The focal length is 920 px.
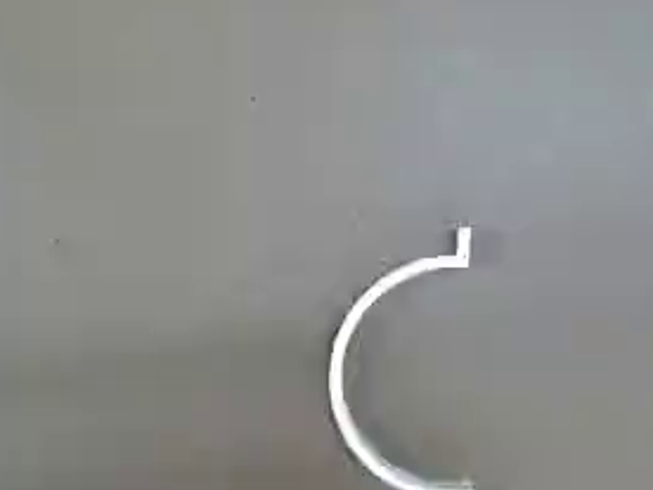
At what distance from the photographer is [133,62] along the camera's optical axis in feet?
1.999

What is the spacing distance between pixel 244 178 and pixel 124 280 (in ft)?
0.340

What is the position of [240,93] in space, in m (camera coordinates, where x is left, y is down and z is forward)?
(0.053, -0.094, 0.604)

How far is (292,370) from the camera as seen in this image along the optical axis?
608mm

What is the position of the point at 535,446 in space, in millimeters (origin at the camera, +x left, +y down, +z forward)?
(-140, 135, 594)

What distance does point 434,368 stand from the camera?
0.600m

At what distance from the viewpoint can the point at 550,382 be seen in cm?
59.3

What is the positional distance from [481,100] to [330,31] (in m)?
0.104

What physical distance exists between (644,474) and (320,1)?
0.374 meters

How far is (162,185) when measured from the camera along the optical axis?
61.2 centimetres

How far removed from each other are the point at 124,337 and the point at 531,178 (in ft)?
0.937

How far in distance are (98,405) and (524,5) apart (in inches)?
14.92

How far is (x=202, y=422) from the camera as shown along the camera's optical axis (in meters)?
0.615

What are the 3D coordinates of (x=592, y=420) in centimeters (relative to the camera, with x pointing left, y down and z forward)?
(-17.8, 11.7, 59.0)

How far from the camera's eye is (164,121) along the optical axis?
61.0cm

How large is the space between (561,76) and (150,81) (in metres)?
0.260

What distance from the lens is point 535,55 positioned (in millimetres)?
586

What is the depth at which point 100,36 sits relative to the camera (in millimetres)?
611
